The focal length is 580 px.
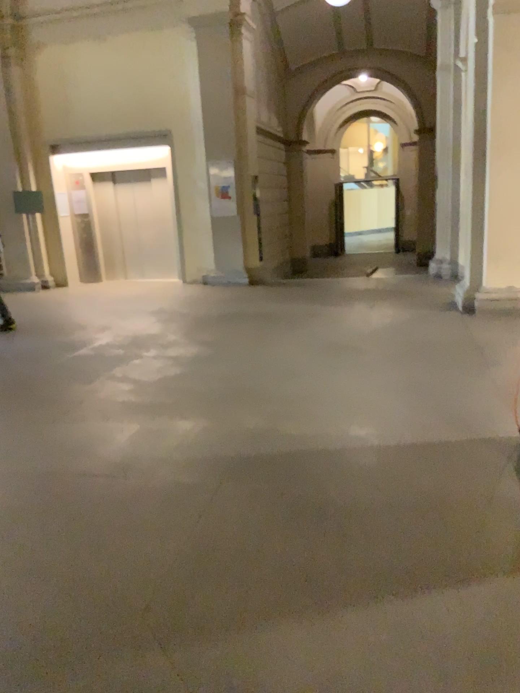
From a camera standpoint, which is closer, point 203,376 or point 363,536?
point 363,536

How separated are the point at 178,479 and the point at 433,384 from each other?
2168 millimetres

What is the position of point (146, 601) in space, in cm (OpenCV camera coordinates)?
(-42, 98, 216)

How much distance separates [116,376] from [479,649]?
3.74 meters

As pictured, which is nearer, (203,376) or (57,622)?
(57,622)

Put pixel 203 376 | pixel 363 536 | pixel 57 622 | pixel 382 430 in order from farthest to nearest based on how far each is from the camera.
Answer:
pixel 203 376 > pixel 382 430 > pixel 363 536 > pixel 57 622

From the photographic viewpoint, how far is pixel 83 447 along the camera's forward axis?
3.61m

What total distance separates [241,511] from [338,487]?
1.71 ft

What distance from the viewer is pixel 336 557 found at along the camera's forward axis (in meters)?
2.35

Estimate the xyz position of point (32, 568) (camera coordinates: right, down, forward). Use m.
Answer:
(-0.94, 0.95, 2.40)

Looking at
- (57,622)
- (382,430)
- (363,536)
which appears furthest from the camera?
(382,430)

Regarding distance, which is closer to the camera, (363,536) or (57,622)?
(57,622)

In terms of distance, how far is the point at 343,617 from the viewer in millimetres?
2021

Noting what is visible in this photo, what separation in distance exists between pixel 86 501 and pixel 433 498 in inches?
67.5

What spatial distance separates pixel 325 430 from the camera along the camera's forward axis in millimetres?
3648

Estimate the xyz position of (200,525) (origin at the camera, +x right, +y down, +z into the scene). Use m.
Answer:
(-0.27, 0.85, 2.66)

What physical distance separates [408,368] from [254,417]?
4.97ft

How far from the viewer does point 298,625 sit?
1996mm

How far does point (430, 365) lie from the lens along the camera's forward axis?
4.75 meters

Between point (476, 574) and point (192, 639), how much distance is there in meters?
1.09

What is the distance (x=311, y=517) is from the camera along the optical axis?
266cm

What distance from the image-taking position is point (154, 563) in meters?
2.39

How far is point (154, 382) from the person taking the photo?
15.7 feet
